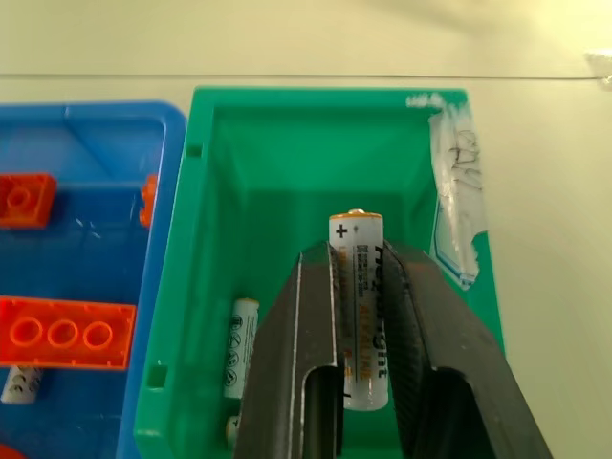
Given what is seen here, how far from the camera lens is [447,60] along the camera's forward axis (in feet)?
0.904

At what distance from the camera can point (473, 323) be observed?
0.202ft

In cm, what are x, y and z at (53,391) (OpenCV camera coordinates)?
(-11.8, 7.7, 17.7)

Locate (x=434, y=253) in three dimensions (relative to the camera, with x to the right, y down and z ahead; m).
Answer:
(0.054, 0.010, 0.154)

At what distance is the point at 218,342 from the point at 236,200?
72mm

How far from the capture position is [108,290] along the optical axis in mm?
196

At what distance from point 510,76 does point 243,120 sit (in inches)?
8.33

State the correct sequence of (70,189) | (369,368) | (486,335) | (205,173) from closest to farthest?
1. (486,335)
2. (369,368)
3. (205,173)
4. (70,189)

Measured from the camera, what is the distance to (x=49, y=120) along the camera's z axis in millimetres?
178

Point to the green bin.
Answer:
(288, 154)

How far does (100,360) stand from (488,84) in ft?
0.960

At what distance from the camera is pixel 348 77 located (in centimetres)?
26.7

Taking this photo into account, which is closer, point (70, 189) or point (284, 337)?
point (284, 337)

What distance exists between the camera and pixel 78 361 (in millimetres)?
168

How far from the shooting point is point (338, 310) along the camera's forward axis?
0.213ft

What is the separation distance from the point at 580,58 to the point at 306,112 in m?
0.244

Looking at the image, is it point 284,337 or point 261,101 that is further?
point 261,101

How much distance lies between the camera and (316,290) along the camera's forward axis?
0.227 feet
